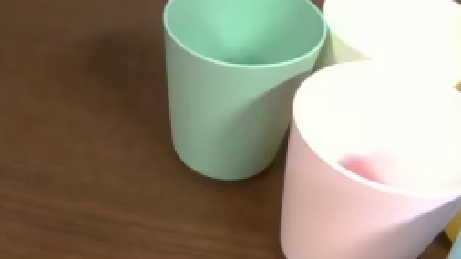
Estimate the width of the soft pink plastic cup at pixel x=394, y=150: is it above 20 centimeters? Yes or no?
No
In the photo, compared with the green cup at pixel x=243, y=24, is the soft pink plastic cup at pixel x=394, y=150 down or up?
Down
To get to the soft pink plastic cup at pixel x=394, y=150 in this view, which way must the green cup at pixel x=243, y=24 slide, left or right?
Right
